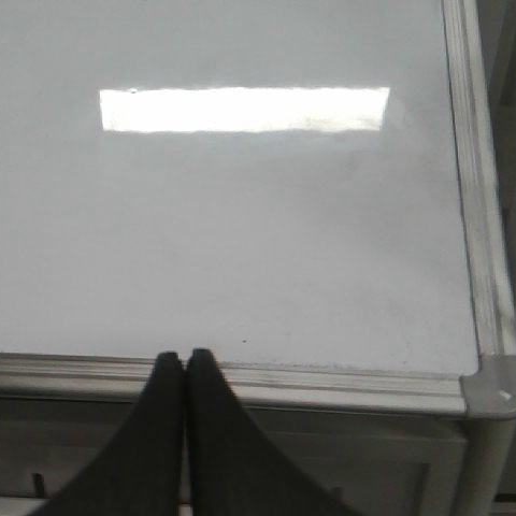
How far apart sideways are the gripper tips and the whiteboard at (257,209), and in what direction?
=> 4 cm right
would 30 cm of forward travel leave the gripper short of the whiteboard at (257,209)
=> no
